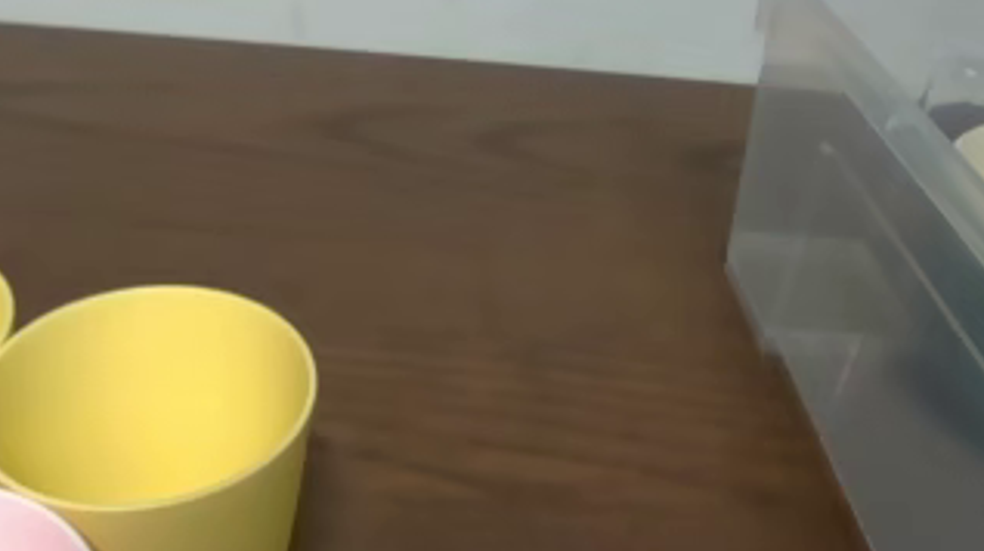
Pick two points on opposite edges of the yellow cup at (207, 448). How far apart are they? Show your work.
Actual size ~ 6.3 cm
Endpoints: (79, 525), (313, 385)
Apparent size = sqrt((313 - 79)**2 + (525 - 385)**2) = 273 px
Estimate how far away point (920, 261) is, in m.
0.28
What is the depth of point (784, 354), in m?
0.39
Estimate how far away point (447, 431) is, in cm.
35.3
